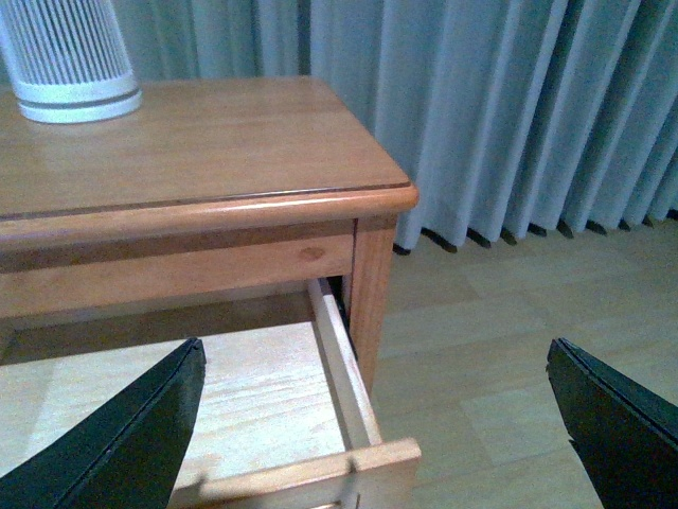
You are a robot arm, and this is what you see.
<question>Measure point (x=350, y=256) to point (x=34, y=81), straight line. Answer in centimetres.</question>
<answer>37.1 centimetres</answer>
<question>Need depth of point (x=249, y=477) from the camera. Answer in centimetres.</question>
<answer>24.4 centimetres</answer>
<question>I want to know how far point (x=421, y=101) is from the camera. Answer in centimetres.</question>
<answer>90.7 centimetres</answer>
